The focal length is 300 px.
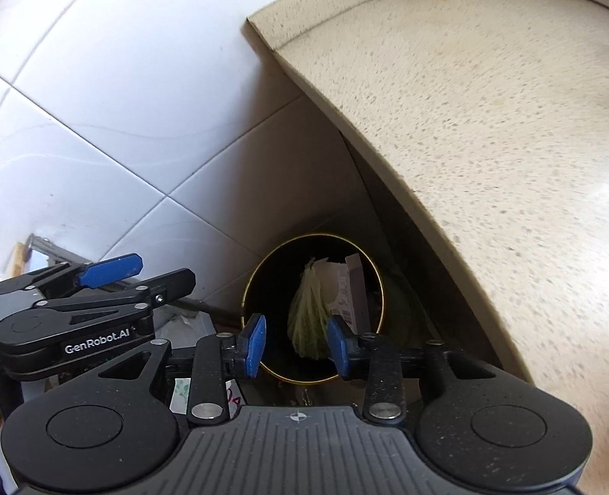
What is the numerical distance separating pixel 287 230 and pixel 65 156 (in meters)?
0.352

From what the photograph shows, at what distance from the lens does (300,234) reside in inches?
20.35

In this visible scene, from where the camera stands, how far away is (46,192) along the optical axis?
0.250 meters

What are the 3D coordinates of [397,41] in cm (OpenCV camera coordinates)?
(9.0, -19.8, 23.4)

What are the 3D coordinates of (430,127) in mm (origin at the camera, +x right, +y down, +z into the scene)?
(88, -84, 188)

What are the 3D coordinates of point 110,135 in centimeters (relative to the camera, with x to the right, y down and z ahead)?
(-19.5, -11.4, 24.8)

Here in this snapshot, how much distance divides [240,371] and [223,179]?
31.2 centimetres

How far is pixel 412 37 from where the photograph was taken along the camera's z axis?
9.02 inches

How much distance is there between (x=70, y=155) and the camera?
9.35 inches

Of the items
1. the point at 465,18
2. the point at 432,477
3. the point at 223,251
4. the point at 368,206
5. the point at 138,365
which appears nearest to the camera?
the point at 432,477

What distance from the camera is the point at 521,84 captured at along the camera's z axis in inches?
6.55

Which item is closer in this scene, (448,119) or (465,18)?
(448,119)

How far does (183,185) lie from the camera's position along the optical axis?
34.3 cm

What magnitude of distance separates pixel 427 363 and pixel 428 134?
0.163m

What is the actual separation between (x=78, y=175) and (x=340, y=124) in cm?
27.9

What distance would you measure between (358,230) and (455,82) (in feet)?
1.311

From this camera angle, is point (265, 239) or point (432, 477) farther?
point (265, 239)

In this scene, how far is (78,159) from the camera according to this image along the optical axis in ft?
0.811

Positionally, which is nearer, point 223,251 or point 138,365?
point 138,365

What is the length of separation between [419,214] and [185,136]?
0.814 ft

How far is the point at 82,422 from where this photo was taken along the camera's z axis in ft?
0.137

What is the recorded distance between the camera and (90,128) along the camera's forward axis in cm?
23.0

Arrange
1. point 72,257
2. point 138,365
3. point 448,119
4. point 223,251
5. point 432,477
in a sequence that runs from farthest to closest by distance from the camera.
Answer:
point 223,251, point 72,257, point 448,119, point 138,365, point 432,477
